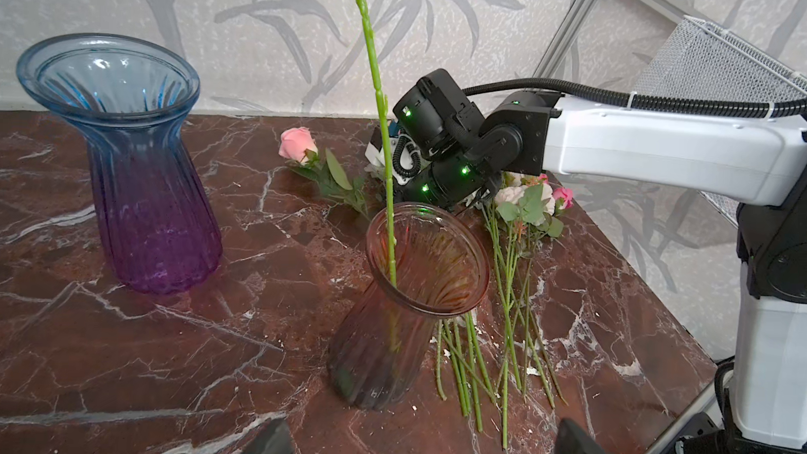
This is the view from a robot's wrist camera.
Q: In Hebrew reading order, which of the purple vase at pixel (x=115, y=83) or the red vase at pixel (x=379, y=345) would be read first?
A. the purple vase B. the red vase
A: B
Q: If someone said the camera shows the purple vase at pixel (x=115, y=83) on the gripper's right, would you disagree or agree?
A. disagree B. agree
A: A
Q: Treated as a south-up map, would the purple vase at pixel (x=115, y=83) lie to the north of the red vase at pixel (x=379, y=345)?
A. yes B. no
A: B
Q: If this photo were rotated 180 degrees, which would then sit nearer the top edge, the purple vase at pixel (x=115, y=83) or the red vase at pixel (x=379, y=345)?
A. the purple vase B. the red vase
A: B
